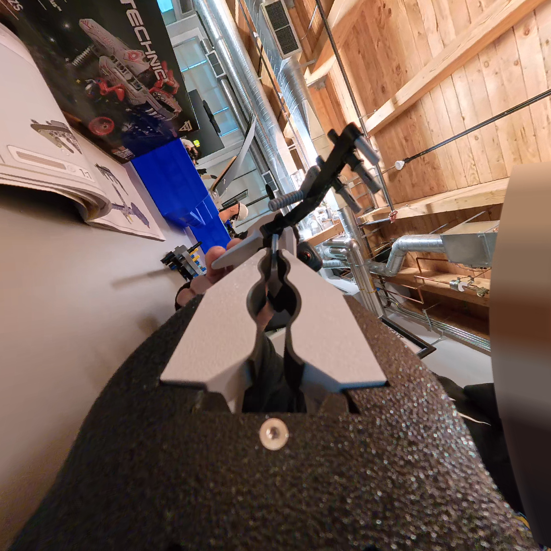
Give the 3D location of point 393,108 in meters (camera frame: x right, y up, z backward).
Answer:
(1.294, 1.828, -2.532)

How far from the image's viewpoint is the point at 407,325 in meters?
3.845

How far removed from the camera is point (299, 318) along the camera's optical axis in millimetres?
85

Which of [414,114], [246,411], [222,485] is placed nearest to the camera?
[222,485]

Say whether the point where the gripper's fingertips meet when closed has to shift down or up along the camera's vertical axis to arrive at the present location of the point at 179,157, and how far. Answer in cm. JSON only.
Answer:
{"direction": "up", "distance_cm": 21.2}

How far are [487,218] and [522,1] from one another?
5.495 ft

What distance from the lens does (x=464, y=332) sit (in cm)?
298.4

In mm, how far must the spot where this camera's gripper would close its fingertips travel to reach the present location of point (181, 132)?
347

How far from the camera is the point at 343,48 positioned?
3271 mm

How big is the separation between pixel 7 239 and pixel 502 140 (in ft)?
10.712

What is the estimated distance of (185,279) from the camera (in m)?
0.387

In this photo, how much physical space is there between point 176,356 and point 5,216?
0.462 feet

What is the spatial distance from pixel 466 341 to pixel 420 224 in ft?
5.662

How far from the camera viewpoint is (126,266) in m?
0.223

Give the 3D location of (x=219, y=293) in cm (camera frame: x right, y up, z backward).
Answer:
(-2.4, -0.7, -9.7)

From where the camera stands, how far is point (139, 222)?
1.012ft

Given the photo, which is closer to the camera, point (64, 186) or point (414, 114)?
point (64, 186)

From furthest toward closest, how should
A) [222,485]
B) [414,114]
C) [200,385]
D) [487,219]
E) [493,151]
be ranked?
1. [414,114]
2. [487,219]
3. [493,151]
4. [200,385]
5. [222,485]

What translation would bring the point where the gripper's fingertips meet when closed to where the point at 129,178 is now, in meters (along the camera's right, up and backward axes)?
(-0.238, 0.145, -0.225)

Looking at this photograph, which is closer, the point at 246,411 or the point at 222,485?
the point at 222,485

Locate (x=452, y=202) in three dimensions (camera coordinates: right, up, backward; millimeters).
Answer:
(1862, 770, -2438)

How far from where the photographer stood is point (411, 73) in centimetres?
258.1

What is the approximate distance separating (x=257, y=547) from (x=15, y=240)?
6.86 inches

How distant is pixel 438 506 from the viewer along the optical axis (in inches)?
1.60

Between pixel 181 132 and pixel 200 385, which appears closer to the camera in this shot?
pixel 200 385

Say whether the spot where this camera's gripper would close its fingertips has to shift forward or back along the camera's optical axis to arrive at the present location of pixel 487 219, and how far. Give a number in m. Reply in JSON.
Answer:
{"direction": "forward", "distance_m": 2.324}

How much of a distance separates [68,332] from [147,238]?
8.57 inches
